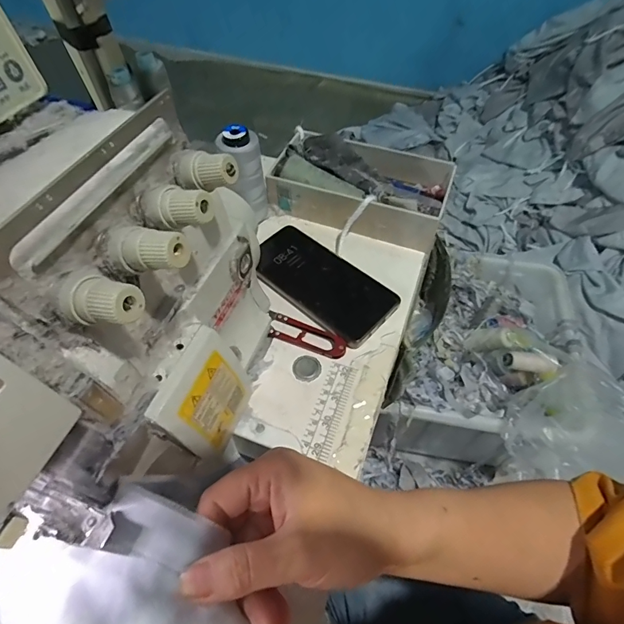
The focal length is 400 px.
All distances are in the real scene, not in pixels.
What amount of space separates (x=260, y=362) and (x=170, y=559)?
19.5 cm

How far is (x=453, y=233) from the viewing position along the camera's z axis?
64.41 inches

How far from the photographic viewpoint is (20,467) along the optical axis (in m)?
0.149

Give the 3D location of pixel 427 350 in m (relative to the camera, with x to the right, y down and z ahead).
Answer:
(0.255, 0.085, 0.873)

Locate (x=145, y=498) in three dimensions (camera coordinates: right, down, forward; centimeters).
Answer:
(-8.6, 9.7, 20.5)

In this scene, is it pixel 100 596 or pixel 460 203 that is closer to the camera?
pixel 100 596

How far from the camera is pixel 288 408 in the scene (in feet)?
1.149

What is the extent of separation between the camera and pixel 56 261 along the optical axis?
172 millimetres

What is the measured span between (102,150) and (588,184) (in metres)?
1.803

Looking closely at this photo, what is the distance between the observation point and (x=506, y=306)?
1.020m

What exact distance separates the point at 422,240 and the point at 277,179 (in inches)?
7.15

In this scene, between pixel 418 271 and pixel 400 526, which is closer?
pixel 400 526

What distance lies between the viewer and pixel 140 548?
0.636ft

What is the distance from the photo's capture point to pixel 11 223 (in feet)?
0.503

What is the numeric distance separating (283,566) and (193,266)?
7.07 inches

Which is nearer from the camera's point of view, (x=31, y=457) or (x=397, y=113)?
(x=31, y=457)

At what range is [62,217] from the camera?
7.19 inches

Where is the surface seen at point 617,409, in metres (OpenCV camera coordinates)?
(0.592, 0.189, 0.767)

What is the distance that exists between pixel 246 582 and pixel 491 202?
177.9cm

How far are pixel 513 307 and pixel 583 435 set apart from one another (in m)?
0.347

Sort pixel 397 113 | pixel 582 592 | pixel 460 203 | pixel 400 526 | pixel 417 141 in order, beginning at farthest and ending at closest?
pixel 397 113 → pixel 417 141 → pixel 460 203 → pixel 582 592 → pixel 400 526

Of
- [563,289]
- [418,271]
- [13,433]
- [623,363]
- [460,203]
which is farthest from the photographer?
[460,203]

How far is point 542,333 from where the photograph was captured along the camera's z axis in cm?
101.0
